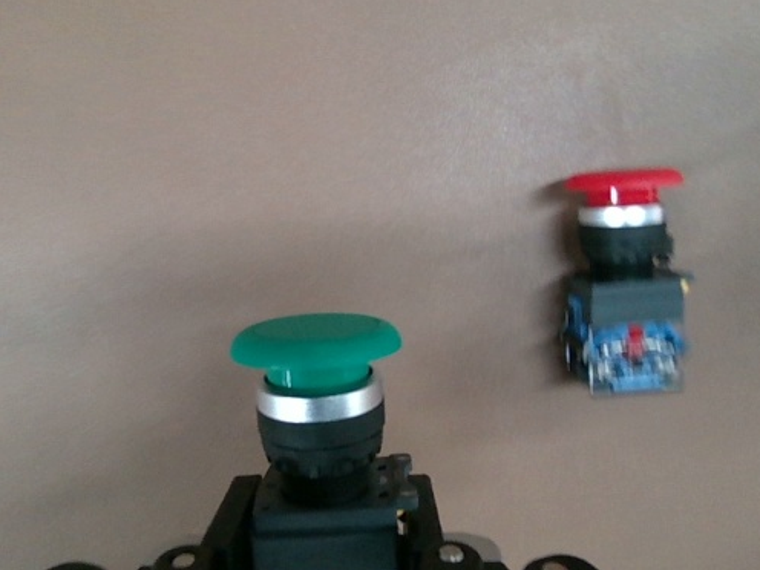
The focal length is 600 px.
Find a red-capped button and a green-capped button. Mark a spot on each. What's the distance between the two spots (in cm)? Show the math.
Red-capped button: pixel (602, 187), depth ≈ 20.0 cm
Green-capped button: pixel (313, 356), depth ≈ 12.7 cm
Gap in the image plane ≈ 10.3 cm
Depth gap = 20.0 - 12.7 = 7.3 cm
Total distance = √(gap in the image plane² + depth gap²) = √(10.3² + 7.3²) = 12.6 cm
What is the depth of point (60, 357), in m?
0.238
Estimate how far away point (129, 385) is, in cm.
24.0
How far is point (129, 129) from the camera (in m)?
0.225
